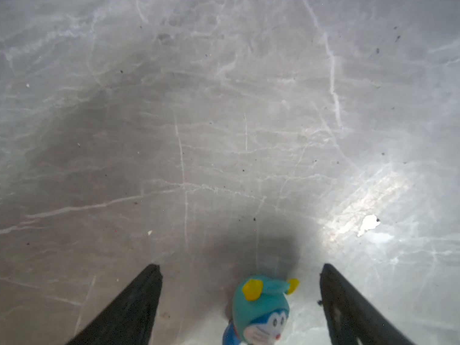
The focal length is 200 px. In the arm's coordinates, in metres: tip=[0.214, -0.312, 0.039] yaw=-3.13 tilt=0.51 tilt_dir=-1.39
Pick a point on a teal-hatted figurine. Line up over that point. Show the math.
Teal-hatted figurine: at (260, 309)
Where the gripper would land: (245, 252)
Error right in the image ≈ 0.009 m
Error up in the image ≈ -0.013 m
Image right, in the arm's axes = (cos(yaw), sin(yaw)) = (cos(-3.13), sin(-3.13)) = (-1.000, -0.012)
Image up, in the arm's axes = (-sin(yaw), cos(yaw)) = (0.012, -1.000)
Move = error right · image right + error up · image up = 0.009 · (-1.000, -0.012) + (-0.013) · (0.012, -1.000) = (-0.009, 0.013) m
Target = tip + move = (0.214, -0.312) + (-0.009, 0.013) = (0.205, -0.299) m
Length of the move = √((-0.009)² + 0.013²) = 0.016 m
Already lined up (within 0.02 m)? 0.016 < 0.02, so yes
